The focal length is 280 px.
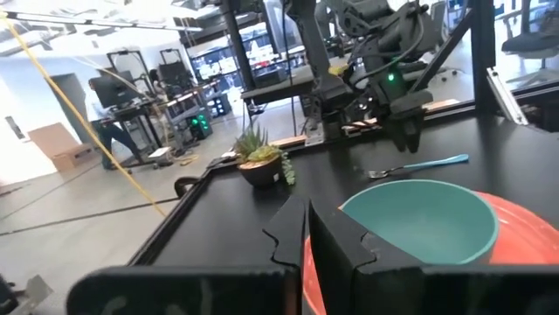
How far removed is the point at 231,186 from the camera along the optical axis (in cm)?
69.0

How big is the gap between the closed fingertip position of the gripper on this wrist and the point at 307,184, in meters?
0.485

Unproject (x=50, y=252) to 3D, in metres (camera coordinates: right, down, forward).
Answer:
(-2.185, 0.870, 2.638)

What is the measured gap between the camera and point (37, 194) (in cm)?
438.1

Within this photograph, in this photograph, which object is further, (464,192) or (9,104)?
(9,104)

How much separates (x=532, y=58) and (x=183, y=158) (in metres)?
4.262

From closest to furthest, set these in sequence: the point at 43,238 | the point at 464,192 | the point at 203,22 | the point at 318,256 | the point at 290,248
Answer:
the point at 290,248 < the point at 318,256 < the point at 464,192 < the point at 43,238 < the point at 203,22

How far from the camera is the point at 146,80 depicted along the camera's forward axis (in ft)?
13.877

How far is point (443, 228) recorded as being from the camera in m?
0.311

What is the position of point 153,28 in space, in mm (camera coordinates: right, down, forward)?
(-2142, -2192, 4675)

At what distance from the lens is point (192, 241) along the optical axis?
517mm

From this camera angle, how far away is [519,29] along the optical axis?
2862 mm

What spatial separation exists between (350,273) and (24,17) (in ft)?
18.865

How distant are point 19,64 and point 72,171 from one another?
6.138 ft

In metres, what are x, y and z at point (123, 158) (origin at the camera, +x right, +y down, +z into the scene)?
(-2.551, -0.021, 4.532)

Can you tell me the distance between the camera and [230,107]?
211.16 inches

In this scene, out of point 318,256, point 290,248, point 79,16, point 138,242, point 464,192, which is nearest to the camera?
point 290,248

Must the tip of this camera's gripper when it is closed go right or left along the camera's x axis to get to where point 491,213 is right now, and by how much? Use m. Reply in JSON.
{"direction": "right", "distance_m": 0.176}

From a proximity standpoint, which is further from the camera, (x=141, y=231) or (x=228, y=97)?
(x=228, y=97)

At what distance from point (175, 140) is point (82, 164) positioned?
82.81 inches

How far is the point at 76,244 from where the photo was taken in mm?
2618

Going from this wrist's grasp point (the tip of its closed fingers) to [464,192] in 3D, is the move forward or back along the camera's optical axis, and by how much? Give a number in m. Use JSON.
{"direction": "forward", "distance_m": 0.178}

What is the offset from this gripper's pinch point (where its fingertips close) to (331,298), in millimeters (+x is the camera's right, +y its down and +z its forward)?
(4, 19, -32)

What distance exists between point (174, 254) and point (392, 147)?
0.498 meters

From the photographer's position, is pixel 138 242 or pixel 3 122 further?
pixel 3 122

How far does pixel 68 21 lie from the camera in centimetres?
417.8

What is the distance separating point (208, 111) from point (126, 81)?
1.539 meters
